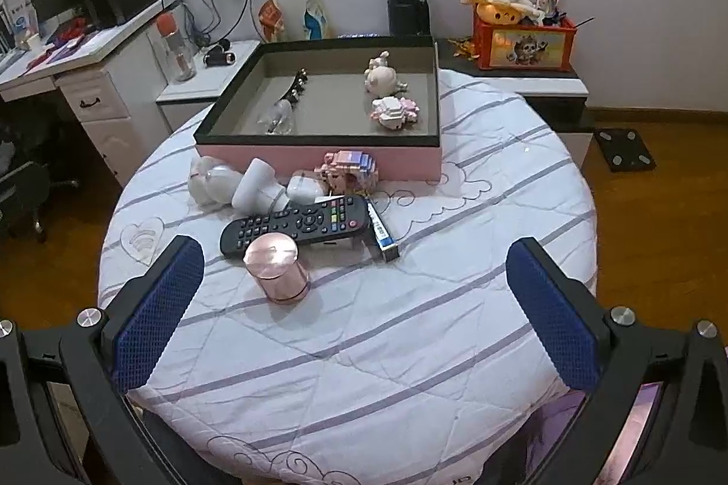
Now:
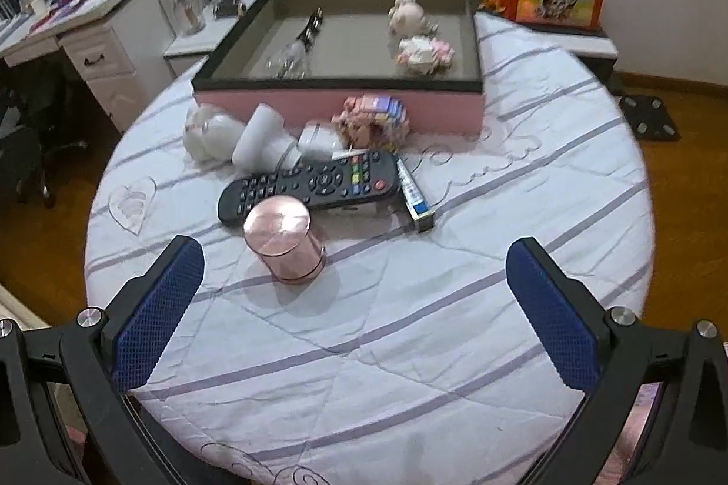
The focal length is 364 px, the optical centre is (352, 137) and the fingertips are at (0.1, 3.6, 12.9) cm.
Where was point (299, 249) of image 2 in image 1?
[289, 274]
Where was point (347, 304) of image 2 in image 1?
[328, 319]
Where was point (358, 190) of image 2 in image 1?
[336, 227]
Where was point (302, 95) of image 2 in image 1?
[289, 149]
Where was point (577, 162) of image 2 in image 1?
[523, 200]
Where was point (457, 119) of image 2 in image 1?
[419, 168]
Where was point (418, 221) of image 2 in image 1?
[385, 252]
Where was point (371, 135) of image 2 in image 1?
[346, 183]
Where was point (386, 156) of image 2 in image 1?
[359, 200]
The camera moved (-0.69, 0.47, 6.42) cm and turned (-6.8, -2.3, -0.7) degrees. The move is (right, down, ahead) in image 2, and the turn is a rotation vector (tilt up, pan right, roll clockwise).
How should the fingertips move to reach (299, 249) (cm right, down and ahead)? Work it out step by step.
Match in image 1: (289, 274)
Lens distortion: too large to triangulate
Depth: about 21.7 cm
Right of the camera: about -3.3 cm
Down from the camera: about 6.9 cm
From the fingertips = (right, down, depth) - fingertips = (-3.3, 6.9, 21.7) - (0.1, 3.6, 12.9) = (-3.4, 3.3, 8.8) cm
Is that point where the fingertips would close? no
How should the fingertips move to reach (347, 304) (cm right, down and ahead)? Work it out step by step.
Match in image 1: (328, 319)
Lens distortion: too large to triangulate
Depth: about 22.6 cm
Right of the camera: about -0.4 cm
Down from the camera: about 11.2 cm
From the fingertips = (right, down, depth) - fingertips = (-0.4, 11.2, 22.6) - (0.1, 3.6, 12.9) = (-0.5, 7.6, 9.7) cm
Is that point where the fingertips would close? no
